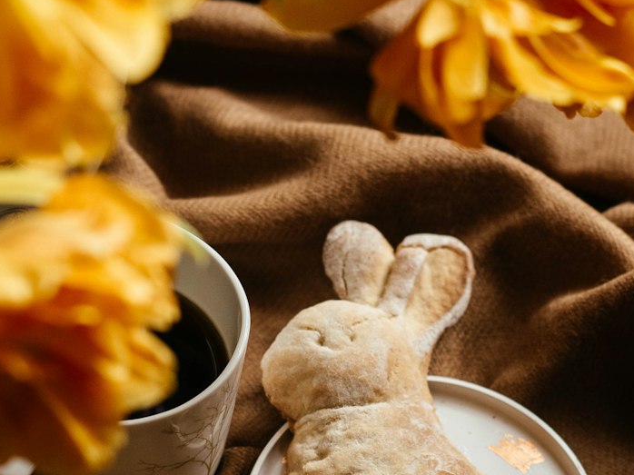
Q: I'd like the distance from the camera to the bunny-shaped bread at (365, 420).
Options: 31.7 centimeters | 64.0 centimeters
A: 64.0 centimeters
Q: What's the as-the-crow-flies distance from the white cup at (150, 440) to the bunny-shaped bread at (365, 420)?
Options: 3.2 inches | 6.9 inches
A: 3.2 inches
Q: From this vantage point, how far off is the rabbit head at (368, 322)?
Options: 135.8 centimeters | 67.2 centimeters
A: 67.2 centimeters
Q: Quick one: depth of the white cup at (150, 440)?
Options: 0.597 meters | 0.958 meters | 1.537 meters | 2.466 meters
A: 0.597 meters
